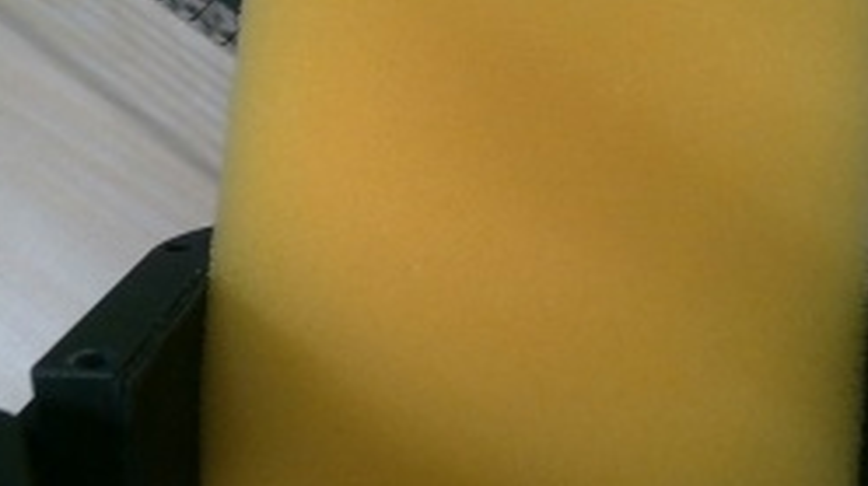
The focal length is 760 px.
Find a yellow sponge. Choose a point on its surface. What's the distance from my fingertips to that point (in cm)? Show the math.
Where the fingertips would meet: at (496, 257), depth: about 11.2 cm
Yellow sponge: at (544, 263), depth: about 7.6 cm
Ahead = object depth - fingertip depth = 7.6 - 11.2 = -3.6 cm
Right of the fingertips: about 0.2 cm
Down from the fingertips: about -0.1 cm
Total distance = sqrt(ahead^2 + right^2 + down^2) = sqrt((-3.6)^2 + 0.2^2 + (-0.1)^2) = 3.6 cm
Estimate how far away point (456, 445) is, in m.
0.077
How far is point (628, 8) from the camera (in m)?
0.076
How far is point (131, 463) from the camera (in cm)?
6.6
